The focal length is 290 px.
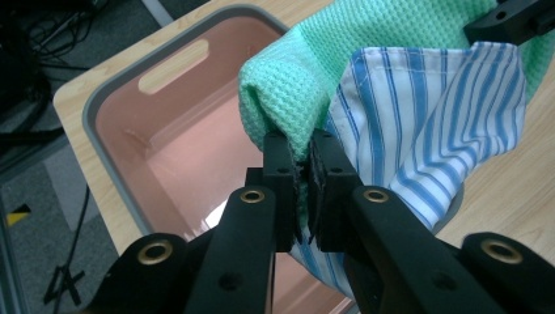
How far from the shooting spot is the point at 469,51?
4.20 inches

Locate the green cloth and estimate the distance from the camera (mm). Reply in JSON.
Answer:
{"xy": [295, 72], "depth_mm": 106}

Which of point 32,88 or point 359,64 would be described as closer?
point 359,64

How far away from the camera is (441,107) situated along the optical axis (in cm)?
12.3

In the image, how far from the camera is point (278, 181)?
81mm

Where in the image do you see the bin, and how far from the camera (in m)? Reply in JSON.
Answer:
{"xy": [162, 131], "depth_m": 0.326}

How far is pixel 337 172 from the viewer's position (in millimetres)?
82

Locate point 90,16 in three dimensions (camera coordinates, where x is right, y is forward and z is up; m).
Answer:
(-0.987, 1.489, 0.746)

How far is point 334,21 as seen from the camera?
0.440 ft

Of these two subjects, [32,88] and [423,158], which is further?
[32,88]

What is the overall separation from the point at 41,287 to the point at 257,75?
3.925 ft

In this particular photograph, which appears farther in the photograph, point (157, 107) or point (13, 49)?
point (13, 49)

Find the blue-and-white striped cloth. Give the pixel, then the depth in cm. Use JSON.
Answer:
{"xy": [432, 111], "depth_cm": 12.3}

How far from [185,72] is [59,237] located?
1.01 metres

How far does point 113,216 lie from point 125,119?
0.335 feet

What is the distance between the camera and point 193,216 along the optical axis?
28.3cm

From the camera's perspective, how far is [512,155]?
0.28m

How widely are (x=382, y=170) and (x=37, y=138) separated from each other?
4.570ft

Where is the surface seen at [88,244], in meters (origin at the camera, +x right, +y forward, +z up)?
(-0.638, 0.950, -0.292)

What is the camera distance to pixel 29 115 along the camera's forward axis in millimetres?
1208
